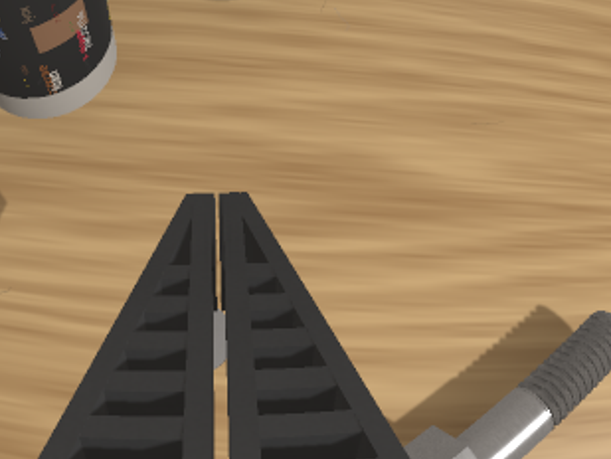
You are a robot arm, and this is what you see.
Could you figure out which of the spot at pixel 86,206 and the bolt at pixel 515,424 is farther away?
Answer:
The spot at pixel 86,206
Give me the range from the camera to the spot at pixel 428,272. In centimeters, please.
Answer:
Approx. 21.7 centimeters
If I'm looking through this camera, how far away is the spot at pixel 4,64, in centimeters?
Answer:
Approx. 18.2 centimeters
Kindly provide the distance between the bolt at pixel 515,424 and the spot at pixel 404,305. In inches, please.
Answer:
Approx. 2.3 inches
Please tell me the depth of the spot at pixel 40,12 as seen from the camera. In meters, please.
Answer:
Approx. 0.166 meters
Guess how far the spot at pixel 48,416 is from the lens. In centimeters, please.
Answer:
Approx. 18.1 centimeters
